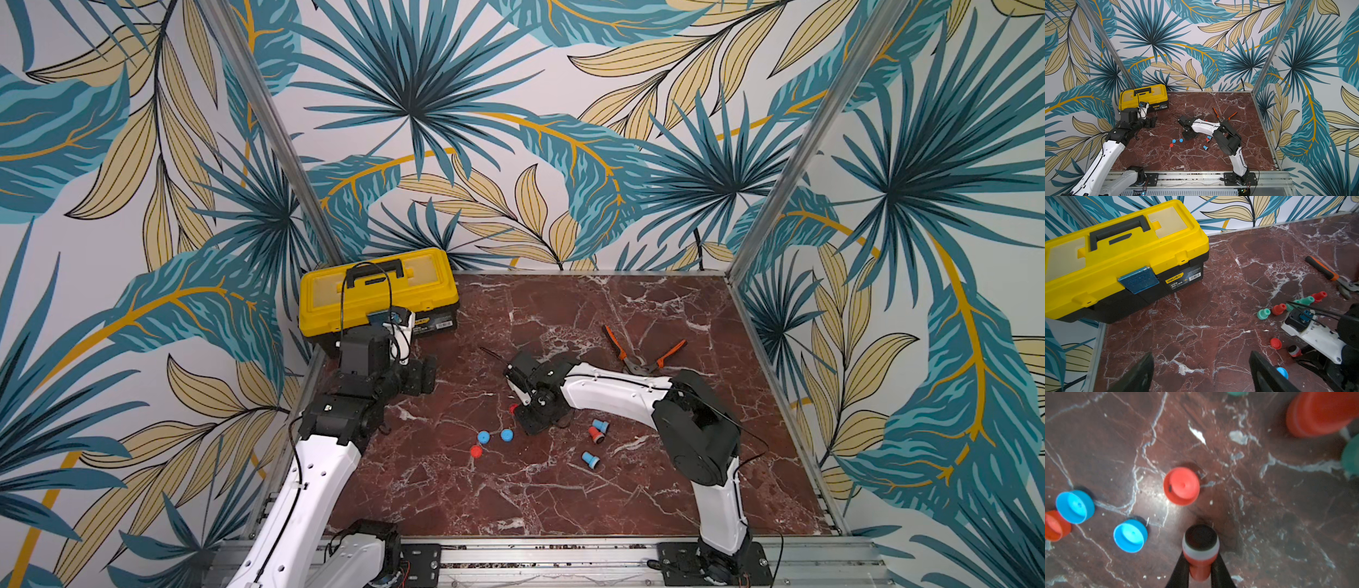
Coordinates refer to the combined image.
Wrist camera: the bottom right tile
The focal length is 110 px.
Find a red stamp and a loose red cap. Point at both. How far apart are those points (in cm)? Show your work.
Red stamp: at (1200, 548), depth ≈ 7.0 cm
Loose red cap: at (1181, 486), depth ≈ 8.4 cm
Difference in the image plane ≈ 4.0 cm
Depth difference = 8.4 - 7.0 = 1.4 cm
Total distance = sqrt(difference in the image plane^2 + depth difference^2) = sqrt(4.0^2 + 1.4^2) = 4.2 cm
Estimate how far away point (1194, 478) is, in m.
0.080
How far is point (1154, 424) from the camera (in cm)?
7.7
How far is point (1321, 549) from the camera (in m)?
0.089
